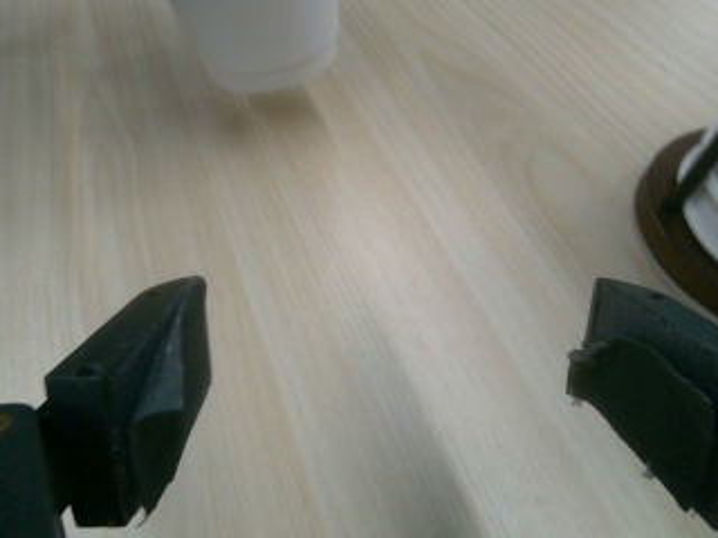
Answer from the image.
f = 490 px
### how far is it pixel (656, 39) to pixel (283, 456)
(Unit: centimetres) Leave out the unit.
30.7

### Determine the distance from pixel (577, 305) to pixel (245, 368). (Unit: centimetres) Leave out the unit.
12.7

### How far does the camera sit from pixel (678, 362)? (Unit: centimetres) Leave out the unit.
7.4

### Estimate, in the real 3D scene, the distance from pixel (714, 429) to pixel (678, 362). (Unit: centimetres) Leave out the unit.
1.0

### How far is pixel (283, 456) from me, looking through this camera? (Unit: centimetres) Leave out the unit.
15.6

### What's farther from the viewpoint: pixel (714, 429) or pixel (656, 39)?
pixel (656, 39)

### what is distance of pixel (714, 467) to the camera
(Unit: centimetres) Leave out the unit.
6.8

